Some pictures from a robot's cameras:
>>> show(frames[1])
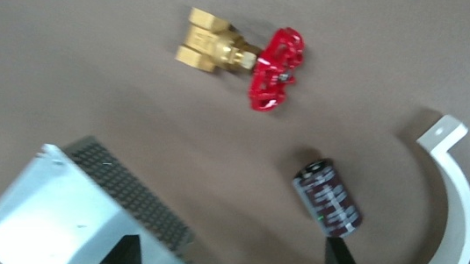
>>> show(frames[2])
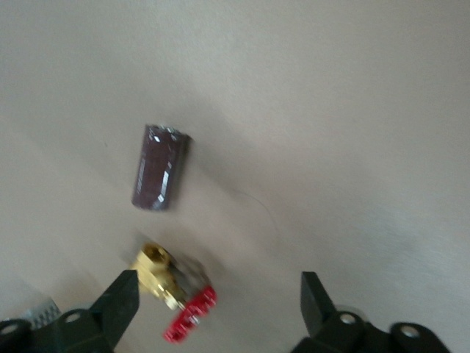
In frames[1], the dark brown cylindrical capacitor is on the right.
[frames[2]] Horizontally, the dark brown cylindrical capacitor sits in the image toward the left.
